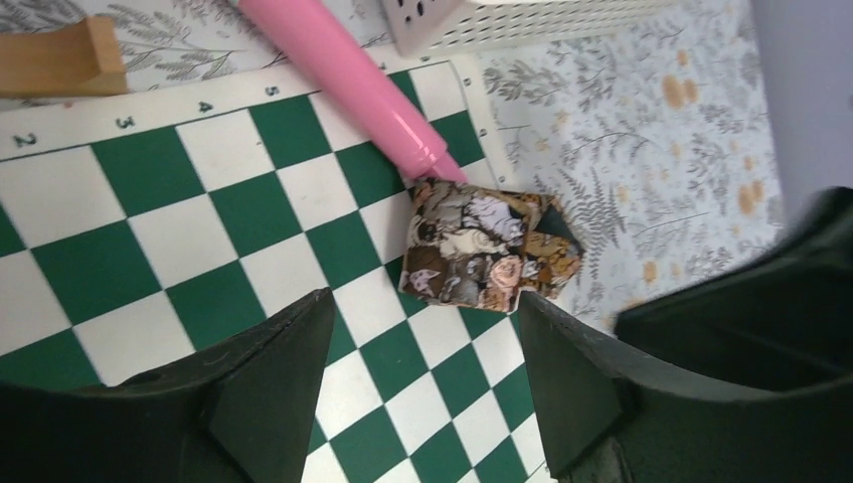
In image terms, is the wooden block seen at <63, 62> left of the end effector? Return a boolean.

true

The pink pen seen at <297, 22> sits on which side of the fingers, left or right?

left

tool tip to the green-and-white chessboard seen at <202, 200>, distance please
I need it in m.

0.138m

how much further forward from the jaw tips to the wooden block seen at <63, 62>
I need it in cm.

9.8cm

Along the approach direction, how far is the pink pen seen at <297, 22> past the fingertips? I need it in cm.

14.7cm

